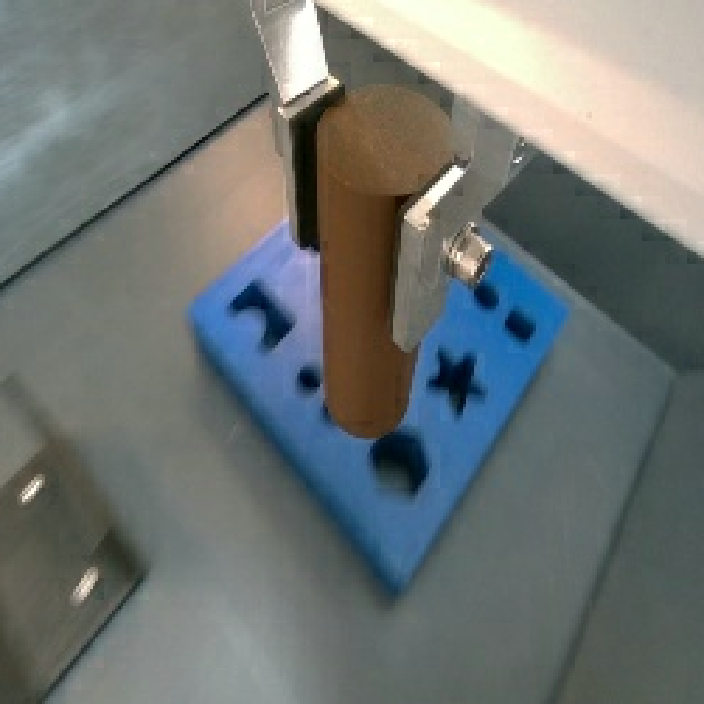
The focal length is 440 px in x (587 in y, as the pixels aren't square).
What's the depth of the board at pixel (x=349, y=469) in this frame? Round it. 30 cm
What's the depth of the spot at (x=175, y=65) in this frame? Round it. 49 cm
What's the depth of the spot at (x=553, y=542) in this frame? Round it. 34 cm
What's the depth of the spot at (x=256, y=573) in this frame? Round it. 32 cm
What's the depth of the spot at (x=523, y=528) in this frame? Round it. 34 cm
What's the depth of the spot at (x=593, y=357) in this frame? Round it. 41 cm
